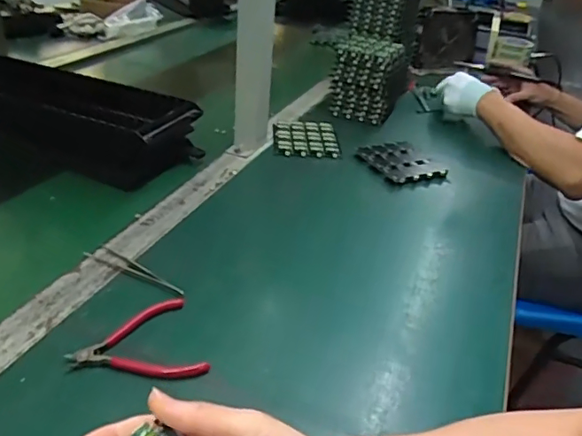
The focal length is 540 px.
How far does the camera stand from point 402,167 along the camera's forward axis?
2.694ft

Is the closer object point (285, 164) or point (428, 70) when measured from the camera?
point (285, 164)

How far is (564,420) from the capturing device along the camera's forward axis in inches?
15.20

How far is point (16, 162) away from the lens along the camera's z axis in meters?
0.813

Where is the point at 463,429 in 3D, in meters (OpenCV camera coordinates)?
(0.118, 0.145, 0.368)

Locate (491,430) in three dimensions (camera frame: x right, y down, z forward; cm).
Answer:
(13.8, 14.7, 37.1)

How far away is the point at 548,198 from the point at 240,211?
2.382 ft

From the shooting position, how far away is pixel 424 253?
65.4cm

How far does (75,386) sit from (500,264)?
518 mm

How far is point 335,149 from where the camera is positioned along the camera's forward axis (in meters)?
0.874

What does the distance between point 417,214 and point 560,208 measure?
49.0 cm

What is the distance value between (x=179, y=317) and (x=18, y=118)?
451mm

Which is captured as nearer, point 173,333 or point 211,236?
point 173,333

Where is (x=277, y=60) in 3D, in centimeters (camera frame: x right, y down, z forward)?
(-4.1, -48.9, 165.4)

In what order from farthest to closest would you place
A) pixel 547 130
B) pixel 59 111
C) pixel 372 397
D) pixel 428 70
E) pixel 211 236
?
1. pixel 428 70
2. pixel 547 130
3. pixel 59 111
4. pixel 211 236
5. pixel 372 397

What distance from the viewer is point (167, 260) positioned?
1.936 ft

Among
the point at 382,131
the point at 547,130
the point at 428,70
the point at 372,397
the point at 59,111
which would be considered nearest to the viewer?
the point at 372,397

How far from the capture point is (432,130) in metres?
0.993

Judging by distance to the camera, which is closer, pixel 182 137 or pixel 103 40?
pixel 182 137

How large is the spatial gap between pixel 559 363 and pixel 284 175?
2.248 feet

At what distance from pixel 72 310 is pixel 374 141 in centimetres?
56.9

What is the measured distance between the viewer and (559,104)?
3.735 ft

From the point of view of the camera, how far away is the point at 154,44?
1.325 meters
